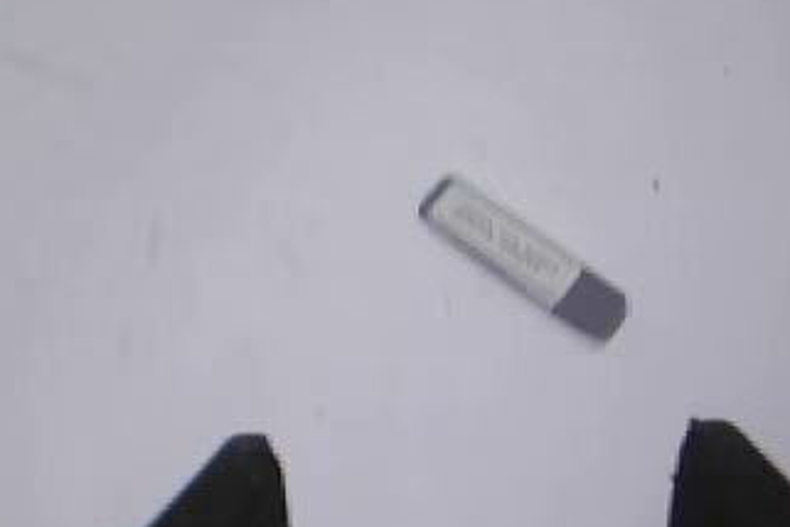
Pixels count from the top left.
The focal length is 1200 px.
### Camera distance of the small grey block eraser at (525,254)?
332 mm

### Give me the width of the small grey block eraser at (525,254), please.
17 mm

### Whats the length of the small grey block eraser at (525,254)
66 mm

